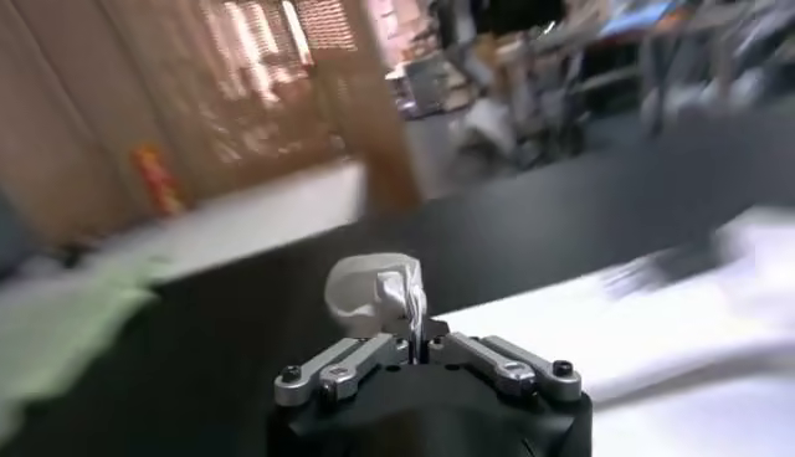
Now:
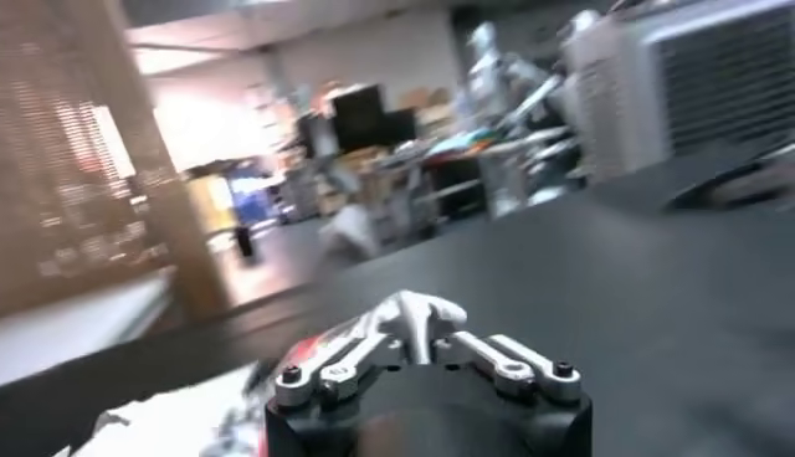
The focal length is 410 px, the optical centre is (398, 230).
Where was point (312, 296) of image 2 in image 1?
[578, 177]
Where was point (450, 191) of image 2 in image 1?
[598, 83]
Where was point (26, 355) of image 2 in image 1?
[286, 222]
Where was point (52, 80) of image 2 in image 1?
out of view
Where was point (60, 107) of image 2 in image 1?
out of view
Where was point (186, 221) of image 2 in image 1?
[382, 106]
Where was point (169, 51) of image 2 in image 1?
out of view
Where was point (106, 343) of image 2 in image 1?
[352, 215]
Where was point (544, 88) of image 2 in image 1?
out of view
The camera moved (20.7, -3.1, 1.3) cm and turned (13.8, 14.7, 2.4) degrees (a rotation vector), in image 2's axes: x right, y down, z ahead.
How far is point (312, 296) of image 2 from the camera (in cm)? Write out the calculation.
Match in image 1: (578, 177)
Lens distortion: small
Corrected for the turn = (578, 177) rotated by (-13.8, -14.7, -2.4) degrees = (462, 272)
Disparity in x = 462 − 312 = 150 px
Pixels from centre = 462 − 398 = 64 px
Depth = (focal length × move right − pixels from centre × move ahead) ÷ disparity = (410 × 20.7 − 64 × 1.3) ÷ 150 = (8487 − 83.2) ÷ 150 = 8403.8 ÷ 150 = 56.0 cm
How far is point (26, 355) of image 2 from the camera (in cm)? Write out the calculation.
Match in image 1: (286, 222)
Lens distortion: small
Corrected for the turn = (286, 222) rotated by (-13.8, -14.7, -2.4) degrees = (158, 336)
Disparity in x = 158 − 26 = 132 px
Pixels from centre = 158 − 398 = -240 px
Depth = (focal length × move right − pixels from centre × move ahead) ÷ disparity = (410 × 20.7 − (-240) × 1.3) ÷ 132 = (8487 − (-312)) ÷ 132 = 8799 ÷ 132 = 66.7 cm
